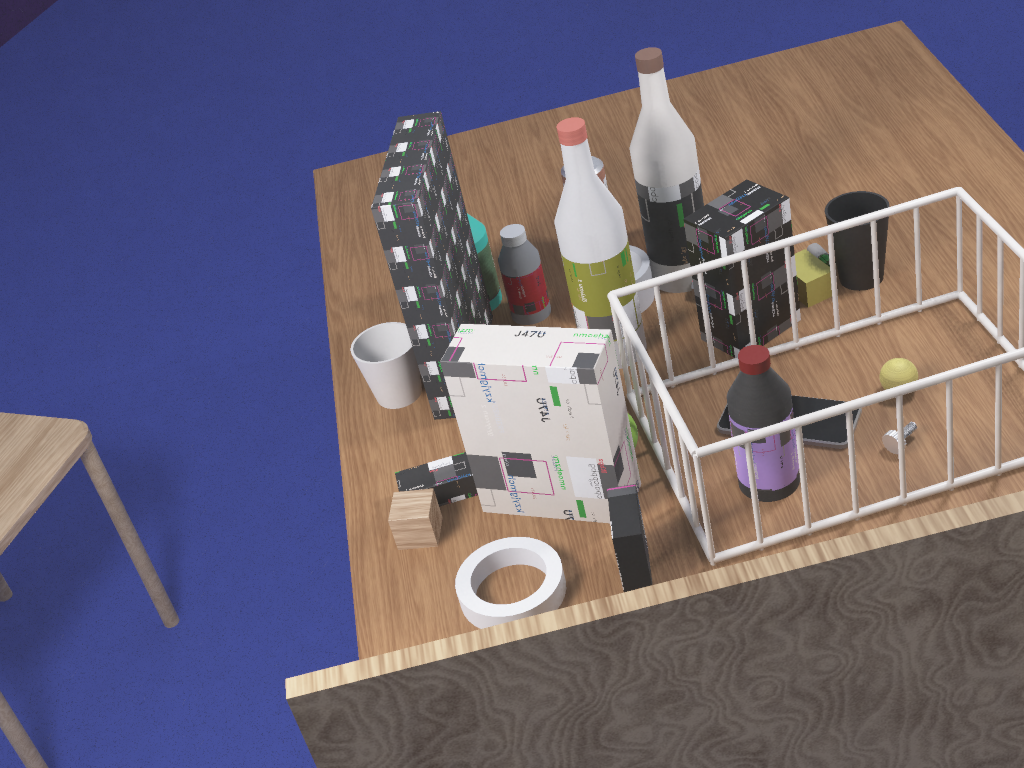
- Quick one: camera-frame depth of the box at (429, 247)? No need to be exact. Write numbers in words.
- One hundred fifty-five centimetres.
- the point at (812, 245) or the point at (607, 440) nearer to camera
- The point at (607, 440).
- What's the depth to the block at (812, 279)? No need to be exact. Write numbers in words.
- One hundred seventy centimetres.
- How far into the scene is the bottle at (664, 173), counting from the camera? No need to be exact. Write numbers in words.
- One hundred sixty-nine centimetres.
